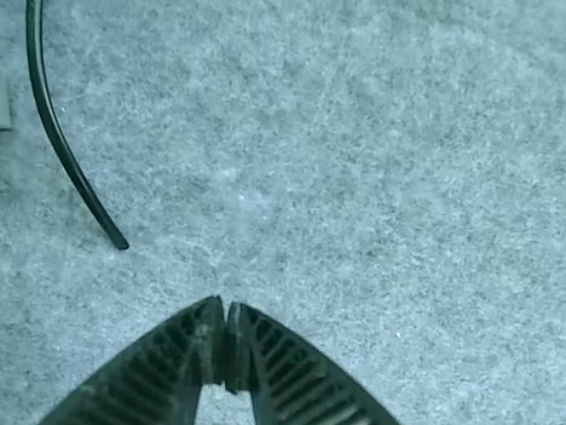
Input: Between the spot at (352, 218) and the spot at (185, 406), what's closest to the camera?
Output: spot at (185, 406)
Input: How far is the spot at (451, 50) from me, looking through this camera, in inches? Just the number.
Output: 8.2
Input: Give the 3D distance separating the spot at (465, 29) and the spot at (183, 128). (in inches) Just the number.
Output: 4.4
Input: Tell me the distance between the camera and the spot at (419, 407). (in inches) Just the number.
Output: 9.5
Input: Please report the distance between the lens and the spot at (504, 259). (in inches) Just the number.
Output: 9.1
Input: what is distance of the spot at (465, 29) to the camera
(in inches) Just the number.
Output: 8.2
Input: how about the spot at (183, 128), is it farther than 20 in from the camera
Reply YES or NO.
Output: NO.
